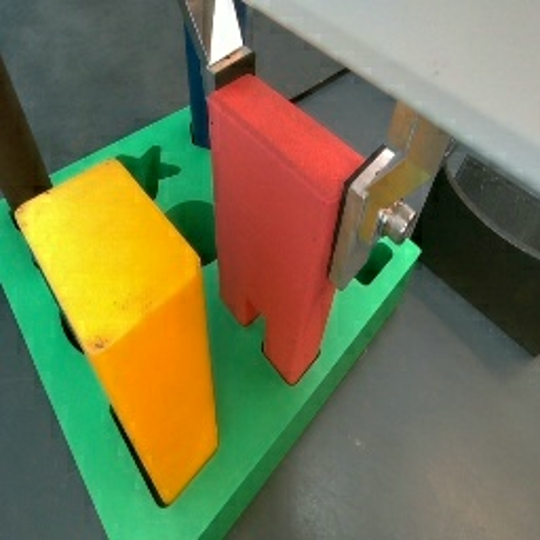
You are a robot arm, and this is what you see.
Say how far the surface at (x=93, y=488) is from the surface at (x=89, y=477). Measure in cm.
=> Estimated: 0.5 cm.
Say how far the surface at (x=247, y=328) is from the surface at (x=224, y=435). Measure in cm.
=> Estimated: 5.0 cm.
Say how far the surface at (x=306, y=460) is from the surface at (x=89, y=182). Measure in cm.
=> Estimated: 17.6 cm.
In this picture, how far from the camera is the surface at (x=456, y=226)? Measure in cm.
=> 26.8 cm, roughly.
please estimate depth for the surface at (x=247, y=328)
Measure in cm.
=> 19.9 cm.
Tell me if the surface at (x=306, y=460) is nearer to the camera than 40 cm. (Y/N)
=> Y
